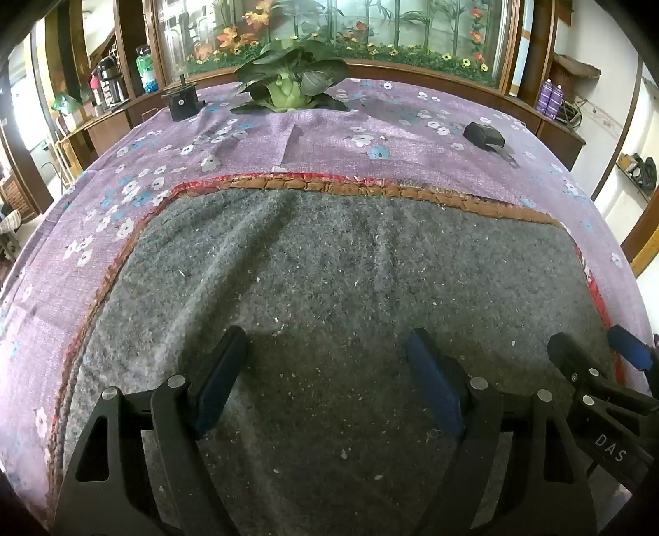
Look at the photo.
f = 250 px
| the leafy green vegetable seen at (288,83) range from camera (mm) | 265 |
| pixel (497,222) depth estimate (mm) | 167 |
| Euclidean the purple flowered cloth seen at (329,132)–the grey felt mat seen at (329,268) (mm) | 196 |
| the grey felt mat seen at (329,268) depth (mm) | 143 |
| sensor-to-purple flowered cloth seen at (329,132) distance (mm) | 261 |
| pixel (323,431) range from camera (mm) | 92 |
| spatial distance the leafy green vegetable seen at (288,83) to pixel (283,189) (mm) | 207 |
